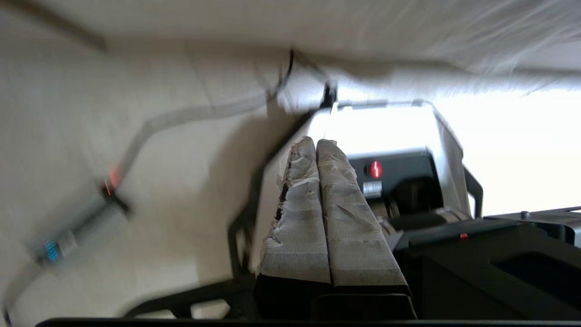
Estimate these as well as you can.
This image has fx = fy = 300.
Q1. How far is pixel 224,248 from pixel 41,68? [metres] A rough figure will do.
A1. 0.59 m.

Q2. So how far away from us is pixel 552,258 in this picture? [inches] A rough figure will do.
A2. 12 in.

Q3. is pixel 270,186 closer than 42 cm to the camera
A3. No.

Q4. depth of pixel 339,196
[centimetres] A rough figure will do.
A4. 10 cm.

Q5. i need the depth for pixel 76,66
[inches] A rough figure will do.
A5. 25 in.

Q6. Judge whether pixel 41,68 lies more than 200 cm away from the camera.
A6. No.

